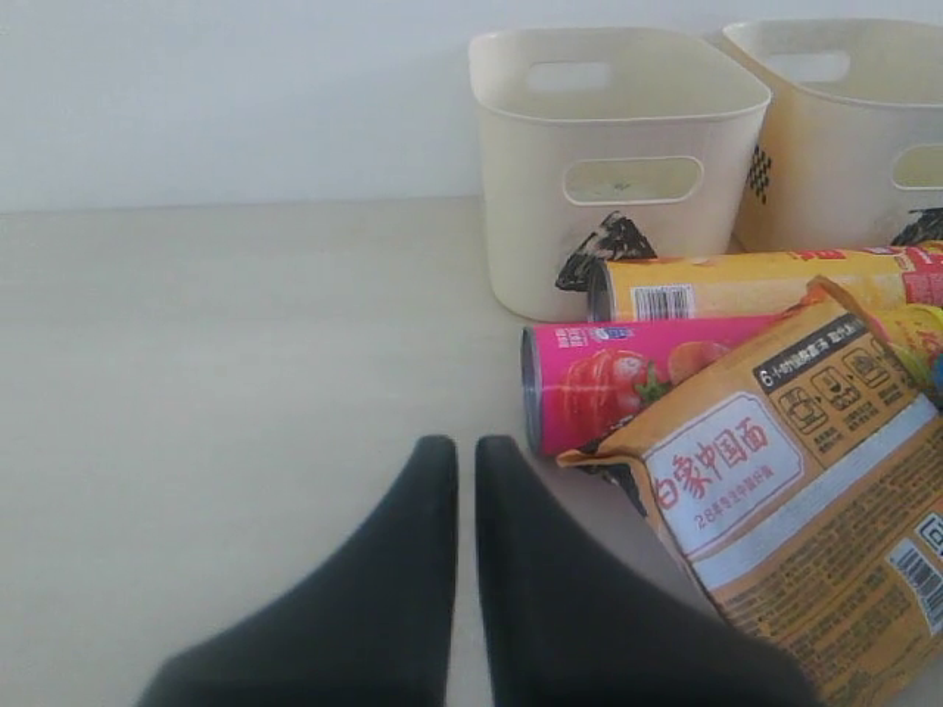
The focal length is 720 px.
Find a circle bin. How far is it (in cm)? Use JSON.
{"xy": [634, 121], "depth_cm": 39.8}
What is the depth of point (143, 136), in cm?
66.6
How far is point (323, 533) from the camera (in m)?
0.354
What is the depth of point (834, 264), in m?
0.383
